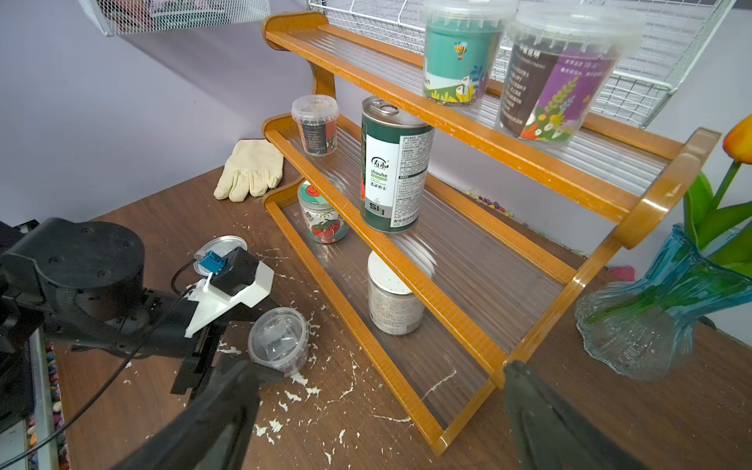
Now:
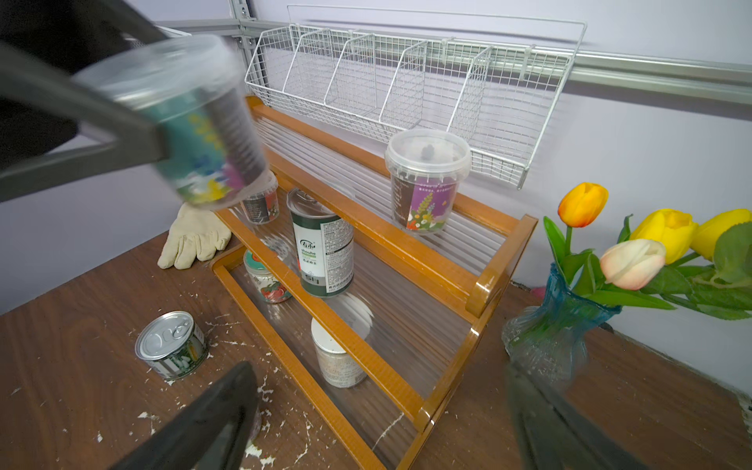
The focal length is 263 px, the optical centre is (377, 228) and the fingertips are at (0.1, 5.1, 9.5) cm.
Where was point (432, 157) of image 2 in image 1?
[589, 22]
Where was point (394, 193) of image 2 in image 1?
[512, 89]
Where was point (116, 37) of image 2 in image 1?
out of view
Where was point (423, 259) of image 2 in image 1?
[552, 169]
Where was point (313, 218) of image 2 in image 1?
[393, 126]
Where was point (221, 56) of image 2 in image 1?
out of view
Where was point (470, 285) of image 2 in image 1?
[628, 202]
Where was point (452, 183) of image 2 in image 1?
[613, 62]
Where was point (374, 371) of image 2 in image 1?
[444, 313]
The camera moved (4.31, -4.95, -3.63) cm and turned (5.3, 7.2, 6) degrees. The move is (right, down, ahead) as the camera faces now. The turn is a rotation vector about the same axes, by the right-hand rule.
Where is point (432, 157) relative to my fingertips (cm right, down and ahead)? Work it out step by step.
Match in image 1: (589, 22)
Lens distortion: small
With the camera's turn undone = (589, 22) rotated by (-5.3, -7.2, -6) degrees = (511, 56)
Disparity in y = 56 - 157 = -101 px
Pixels from centre = 56 - 228 = -172 px
Depth = (focal length * move down - pixels from centre * move ahead) / disparity = (263 * (-4.95) - (-172) * (-3.63)) / (-101) = (-1301.85 - 624.36) / (-101) = -1926.21 / (-101) = 19.1 cm
Right of the camera ~ 3.9 cm
Down from the camera ~ -4.8 cm
From the fingertips = (right, down, depth) - fingertips = (3.9, -4.8, 19.1) - (0.1, 5.1, 9.5) = (3.8, -9.9, 9.6) cm
Would the fingertips close on that exact spot? no
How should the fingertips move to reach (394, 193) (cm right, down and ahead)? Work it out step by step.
Match in image 1: (512, 89)
Lens distortion: small
With the camera's turn undone = (512, 89) rotated by (-5.3, -7.2, -6) degrees = (456, 114)
Disparity in y = 114 - 193 = -79 px
Pixels from centre = 114 - 228 = -114 px
Depth = (focal length * move down - pixels from centre * move ahead) / disparity = (263 * (-4.95) - (-114) * (-3.63)) / (-79) = (-1301.85 - 413.82) / (-79) = -1715.67 / (-79) = 21.7 cm
Right of the camera ~ 1.3 cm
Down from the camera ~ -2.7 cm
From the fingertips = (right, down, depth) - fingertips = (1.3, -2.7, 21.7) - (0.1, 5.1, 9.5) = (1.2, -7.8, 12.2) cm
Would the fingertips close on that exact spot? no
